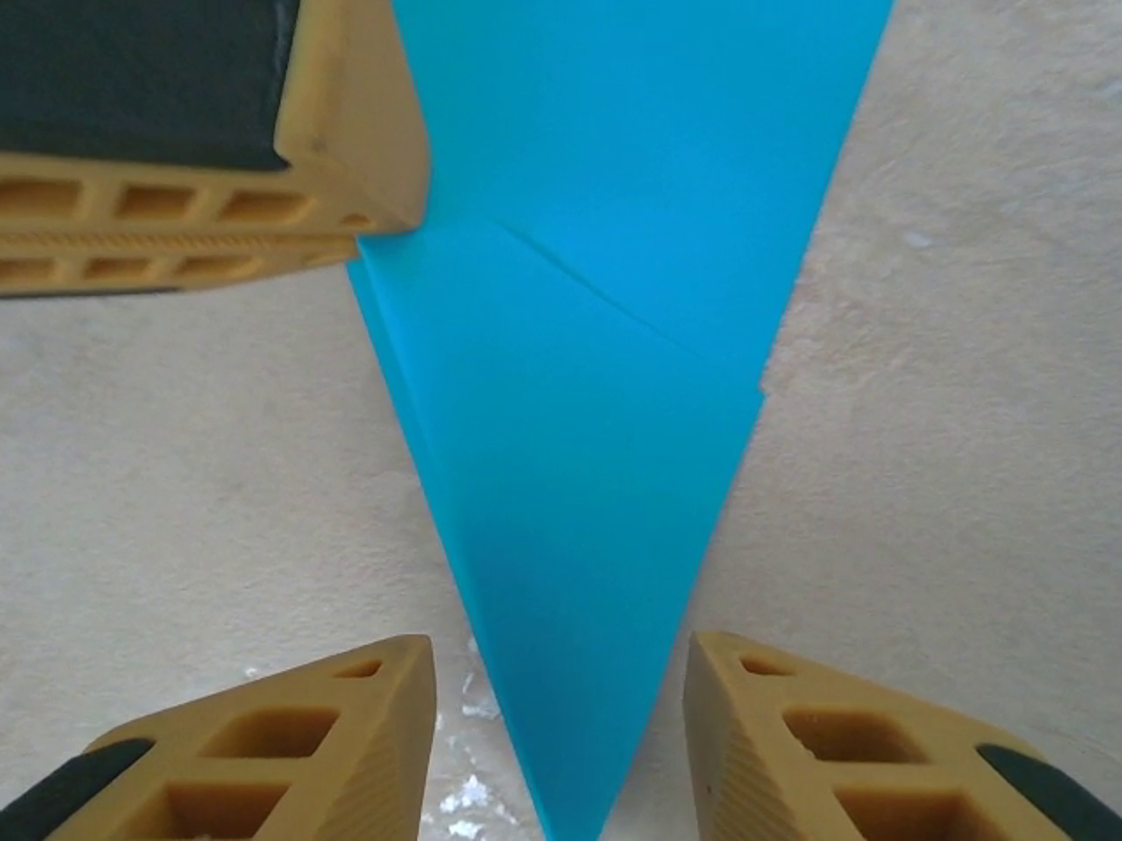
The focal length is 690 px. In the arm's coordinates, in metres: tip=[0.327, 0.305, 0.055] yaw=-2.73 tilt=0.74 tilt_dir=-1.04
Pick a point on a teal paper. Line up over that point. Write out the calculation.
Teal paper: pixel (563, 500)
Where the gripper would land: (580, 651)
Offset right in the image ≈ -0.003 m
Offset up in the image ≈ 0.026 m
Image right, in the arm's axes = (cos(yaw), sin(yaw)) = (cos(-2.73), sin(-2.73)) = (-0.916, -0.400)
Image up, in the arm's axes = (-sin(yaw), cos(yaw)) = (0.400, -0.916)
Move = offset right · image right + offset up · image up = -0.003 · (-0.916, -0.400) + 0.026 · (0.400, -0.916) = (0.013, -0.023) m
Target = tip + move = (0.327, 0.305) + (0.013, -0.023) = (0.340, 0.282) m
Length of the move = √(0.013² + (-0.023)²) = 0.026 m
Lined up to begin with (within 0.02 m)? 0.026 ≥ 0.02, so no
